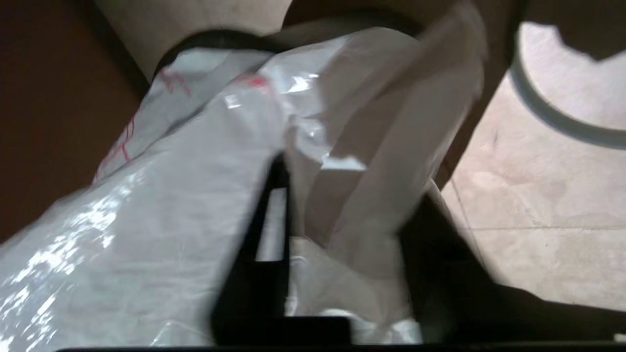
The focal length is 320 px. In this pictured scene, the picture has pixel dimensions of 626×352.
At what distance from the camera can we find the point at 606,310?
0.447m

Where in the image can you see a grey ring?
[552,115]

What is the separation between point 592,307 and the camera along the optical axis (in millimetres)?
461

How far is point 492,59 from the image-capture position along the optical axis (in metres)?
0.342
